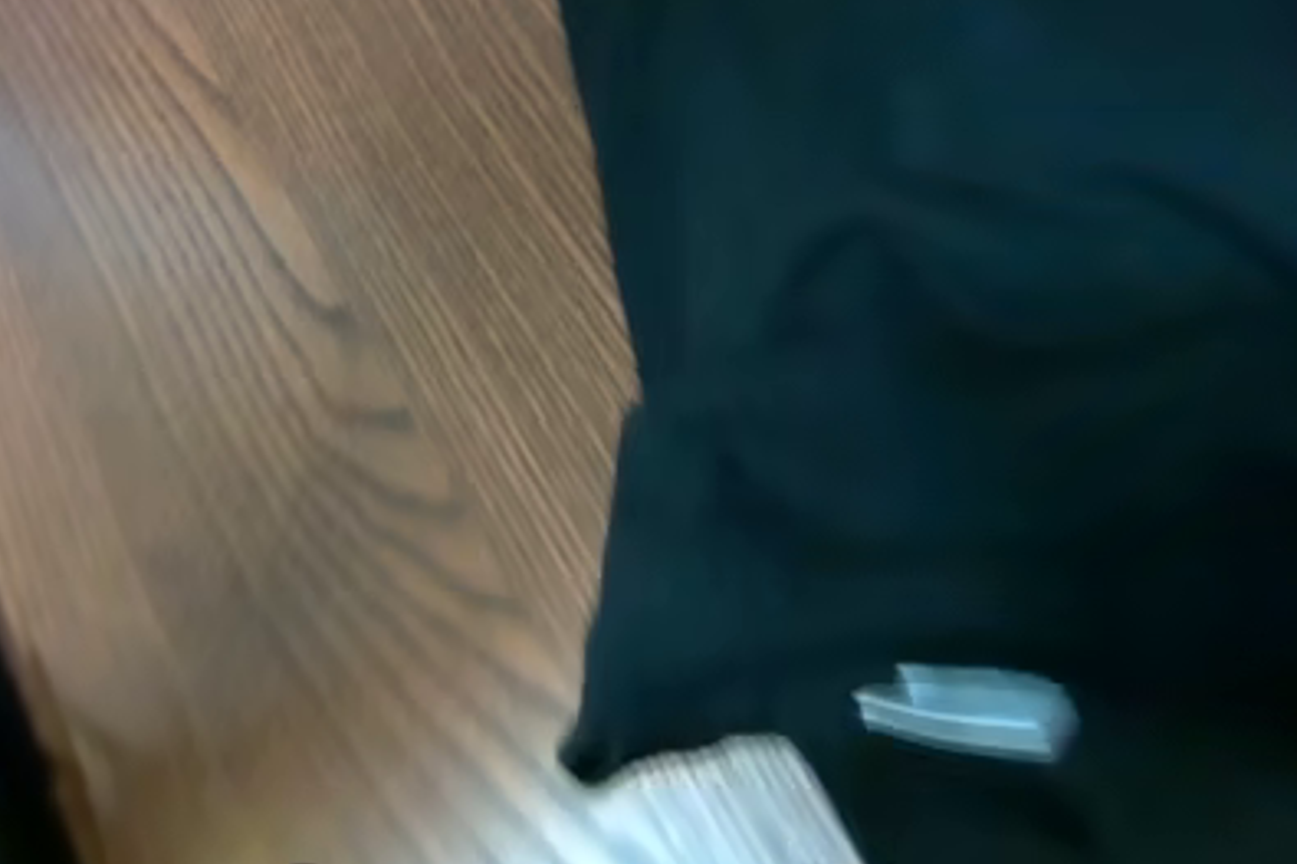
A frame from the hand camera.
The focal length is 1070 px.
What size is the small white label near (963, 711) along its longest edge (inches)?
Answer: 1.6 in
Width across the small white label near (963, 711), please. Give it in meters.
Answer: 0.016 m
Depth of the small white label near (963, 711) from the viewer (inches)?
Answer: 8.0 in
